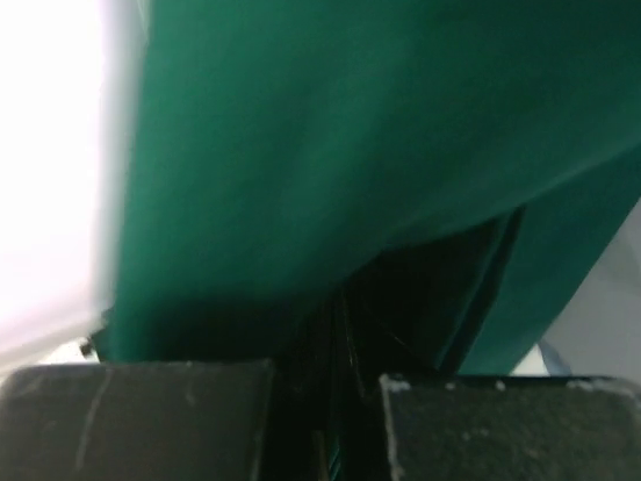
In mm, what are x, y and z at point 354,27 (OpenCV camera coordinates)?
(5, -31, 66)

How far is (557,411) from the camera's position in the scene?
0.032m

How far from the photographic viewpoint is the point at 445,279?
0.378 feet

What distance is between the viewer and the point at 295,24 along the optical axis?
0.217 feet

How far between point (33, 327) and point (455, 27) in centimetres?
81.3

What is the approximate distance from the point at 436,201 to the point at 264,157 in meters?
0.035

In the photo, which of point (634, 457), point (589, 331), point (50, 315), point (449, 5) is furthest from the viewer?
point (50, 315)

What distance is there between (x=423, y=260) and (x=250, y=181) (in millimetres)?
55

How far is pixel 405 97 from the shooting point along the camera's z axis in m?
0.072

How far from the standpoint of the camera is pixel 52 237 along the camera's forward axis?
2.141 ft

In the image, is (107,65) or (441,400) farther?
(107,65)

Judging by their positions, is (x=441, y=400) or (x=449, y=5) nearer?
(x=441, y=400)

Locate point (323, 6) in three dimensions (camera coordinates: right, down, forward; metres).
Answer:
(0.000, -0.033, 0.064)

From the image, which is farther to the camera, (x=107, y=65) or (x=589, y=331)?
(x=107, y=65)

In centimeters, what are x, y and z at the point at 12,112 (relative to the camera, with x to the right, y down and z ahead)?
(-35.6, -14.8, 53.3)

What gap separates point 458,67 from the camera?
70 mm

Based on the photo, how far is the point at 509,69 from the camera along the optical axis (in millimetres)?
71

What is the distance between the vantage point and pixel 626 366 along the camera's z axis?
10.5cm

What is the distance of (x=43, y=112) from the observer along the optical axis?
0.548 m

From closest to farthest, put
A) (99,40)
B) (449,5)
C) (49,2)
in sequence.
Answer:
1. (449,5)
2. (49,2)
3. (99,40)

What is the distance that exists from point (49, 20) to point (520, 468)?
0.609 metres

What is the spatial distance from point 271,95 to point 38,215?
2.185ft

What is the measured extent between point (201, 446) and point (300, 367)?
0.047 m
